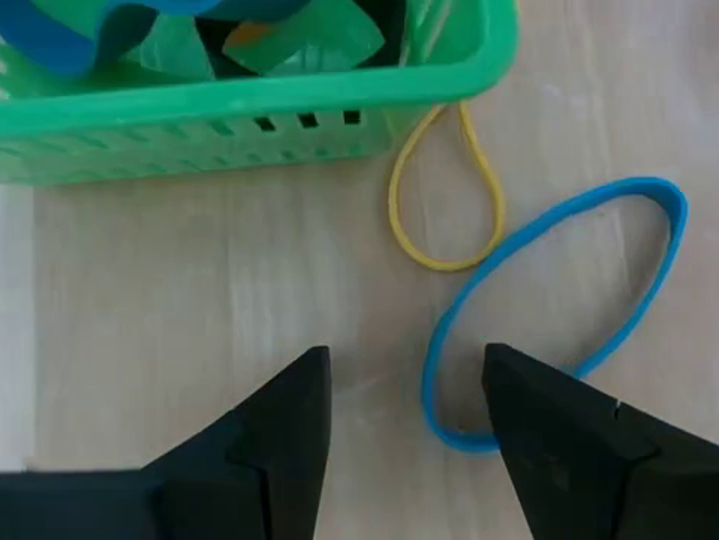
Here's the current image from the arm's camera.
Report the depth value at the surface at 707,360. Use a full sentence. The camera's distance to the surface at 707,360 comes out to 11.1 cm.
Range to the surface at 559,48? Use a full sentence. The distance from the camera to the surface at 559,48 is 12.2 cm.
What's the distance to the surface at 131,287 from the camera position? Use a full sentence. In camera coordinates, the surface at 131,287 has a depth of 11.7 cm.
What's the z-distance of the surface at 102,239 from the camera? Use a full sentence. From the lens, the surface at 102,239 is about 11.9 cm away.
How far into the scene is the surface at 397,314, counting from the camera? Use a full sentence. The camera's distance to the surface at 397,314 comes out to 11.4 cm.
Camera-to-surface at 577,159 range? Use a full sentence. Looking through the camera, the surface at 577,159 is about 11.8 cm away.
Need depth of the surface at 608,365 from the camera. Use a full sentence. The surface at 608,365 is at a depth of 11.1 cm.
